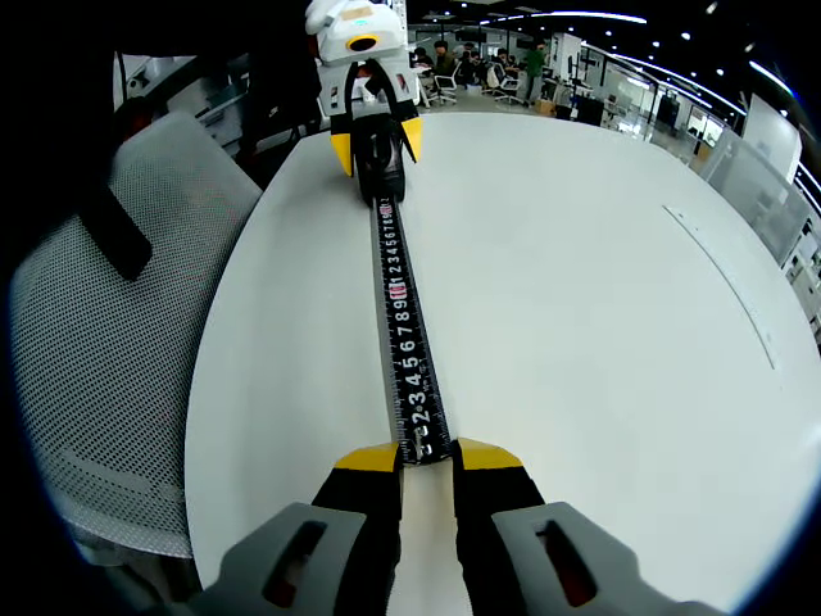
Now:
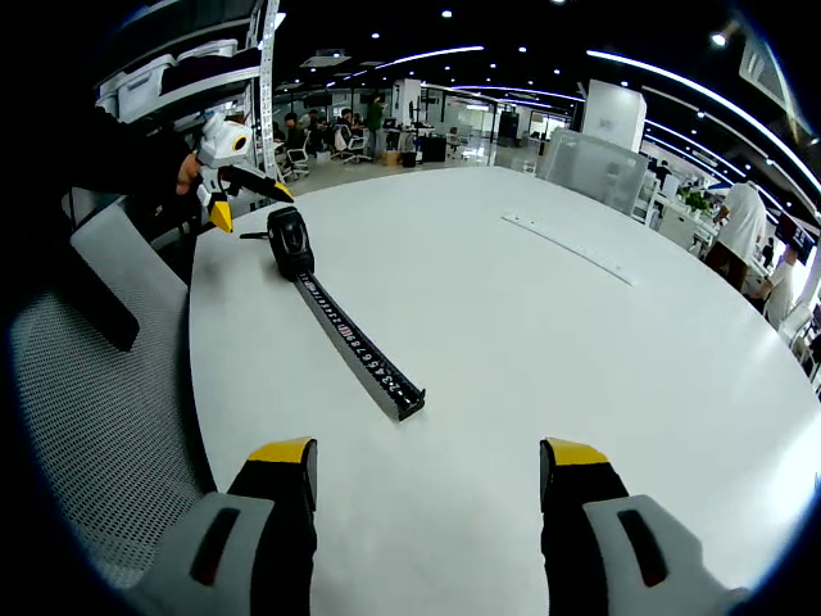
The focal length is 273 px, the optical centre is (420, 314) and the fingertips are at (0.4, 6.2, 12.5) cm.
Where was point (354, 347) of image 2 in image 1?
[397, 321]
